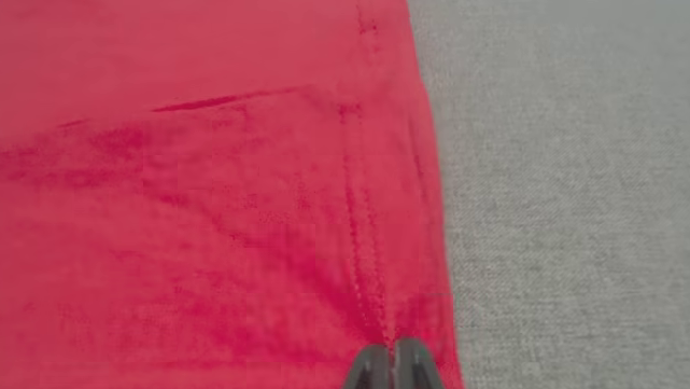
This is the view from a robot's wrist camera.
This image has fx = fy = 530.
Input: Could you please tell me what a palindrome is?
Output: A palindrome is a word or phrase that reads the same forwards and backwards, such as "level".
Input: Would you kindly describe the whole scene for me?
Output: A piece of bright red fabric with visible stitching and some creases covers the left and middle of the view. It lies on a plain grey, woven-looking surface that shows on the right. The dark grey tips of a gripper appear at the bottom edge, close to the stitched seam.
Input: does the spot at pixel [51, 191] sit further than 0.27 metres away from the lens
Reply YES or NO.
Output: NO
Input: Estimate the distance that separates the spot at pixel [395, 337] and the spot at pixel [51, 191]. Report lengths in m. Just the number.
Output: 0.092
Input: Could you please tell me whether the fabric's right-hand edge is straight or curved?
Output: Gently curved
Input: Need the closer of the spot at [108, 78] and the spot at [90, 190] to the camera.
Output: spot at [90, 190]
Input: what depth is the spot at pixel [395, 337] at
Report lengths in m. Just the number.
Output: 0.099
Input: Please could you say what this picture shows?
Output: It shows a gripper's tips at the stitched edge of a red cloth lying on a grey textured surface.
